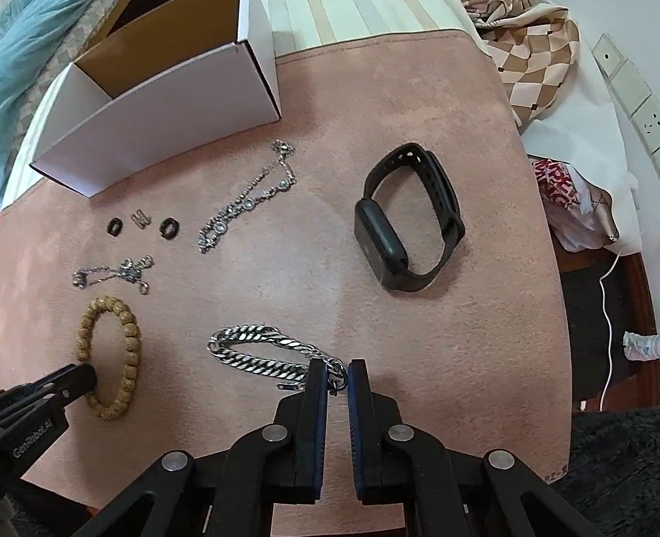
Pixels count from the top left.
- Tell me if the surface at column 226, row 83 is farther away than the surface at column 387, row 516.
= Yes
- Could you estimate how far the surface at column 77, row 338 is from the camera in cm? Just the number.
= 18.4
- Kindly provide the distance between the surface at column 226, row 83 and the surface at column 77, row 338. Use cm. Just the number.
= 20.4
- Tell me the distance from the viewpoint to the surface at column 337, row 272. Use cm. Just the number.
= 16.7
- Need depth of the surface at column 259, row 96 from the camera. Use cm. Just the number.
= 17.2
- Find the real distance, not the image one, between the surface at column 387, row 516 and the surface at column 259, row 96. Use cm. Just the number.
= 24.7
